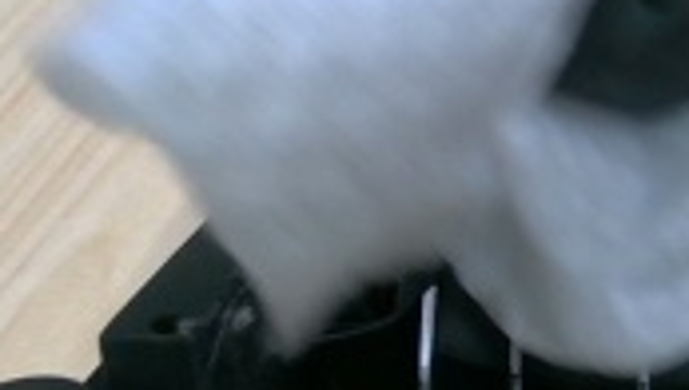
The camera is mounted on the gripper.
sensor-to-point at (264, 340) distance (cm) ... 7.8
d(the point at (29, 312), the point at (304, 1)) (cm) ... 10.0
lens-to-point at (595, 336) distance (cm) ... 6.6
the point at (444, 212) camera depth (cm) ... 5.8
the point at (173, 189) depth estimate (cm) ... 14.2
